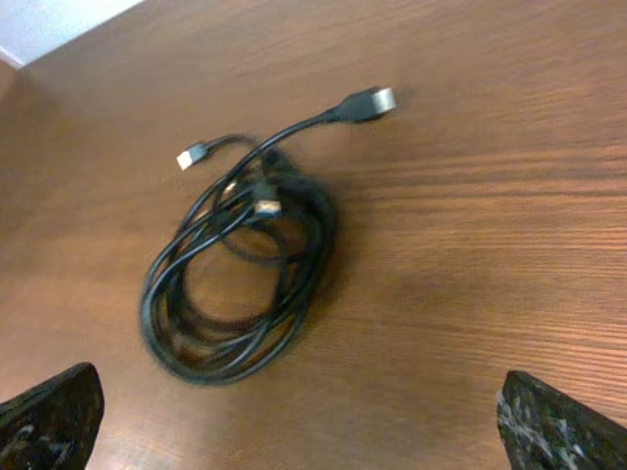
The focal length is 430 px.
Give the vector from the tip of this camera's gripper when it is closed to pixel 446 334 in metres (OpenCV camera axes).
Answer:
(0.069, 0.016, 0.120)

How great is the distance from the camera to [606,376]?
17.5 centimetres

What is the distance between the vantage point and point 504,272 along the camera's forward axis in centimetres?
21.3

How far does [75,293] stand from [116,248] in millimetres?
62

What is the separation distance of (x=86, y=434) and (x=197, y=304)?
0.759ft

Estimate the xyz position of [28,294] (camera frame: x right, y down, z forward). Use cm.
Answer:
(-31.5, 6.6, 45.8)

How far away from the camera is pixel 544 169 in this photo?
226 millimetres

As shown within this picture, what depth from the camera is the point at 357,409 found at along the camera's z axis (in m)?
0.22

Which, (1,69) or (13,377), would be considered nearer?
(13,377)

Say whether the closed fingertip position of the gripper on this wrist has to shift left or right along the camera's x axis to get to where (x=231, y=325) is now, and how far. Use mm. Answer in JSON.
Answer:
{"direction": "left", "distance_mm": 54}

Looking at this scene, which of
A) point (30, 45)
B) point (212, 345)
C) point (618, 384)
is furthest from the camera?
point (30, 45)

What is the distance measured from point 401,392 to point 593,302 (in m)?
0.10

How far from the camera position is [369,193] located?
0.28 meters

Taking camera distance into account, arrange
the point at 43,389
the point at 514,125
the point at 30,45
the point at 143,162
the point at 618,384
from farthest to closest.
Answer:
the point at 30,45, the point at 143,162, the point at 514,125, the point at 618,384, the point at 43,389

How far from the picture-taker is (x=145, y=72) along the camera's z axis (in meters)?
0.55

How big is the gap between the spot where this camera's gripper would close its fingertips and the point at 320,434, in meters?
0.15

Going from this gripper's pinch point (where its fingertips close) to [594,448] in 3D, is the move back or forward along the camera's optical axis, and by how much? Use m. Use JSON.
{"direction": "back", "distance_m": 0.029}

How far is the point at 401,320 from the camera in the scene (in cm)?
22.9

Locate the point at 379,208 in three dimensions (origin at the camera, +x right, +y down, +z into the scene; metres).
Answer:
(0.042, -0.017, 0.269)

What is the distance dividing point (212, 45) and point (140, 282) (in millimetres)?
292

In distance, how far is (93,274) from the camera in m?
0.41

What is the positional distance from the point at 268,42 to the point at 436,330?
0.34m

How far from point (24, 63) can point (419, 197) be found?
102.2 centimetres

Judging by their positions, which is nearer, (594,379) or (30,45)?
(594,379)

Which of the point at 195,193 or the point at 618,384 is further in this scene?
the point at 195,193

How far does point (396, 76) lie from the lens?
31.2 cm

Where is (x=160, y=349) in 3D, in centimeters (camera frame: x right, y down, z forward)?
(-10.9, 8.1, 29.9)
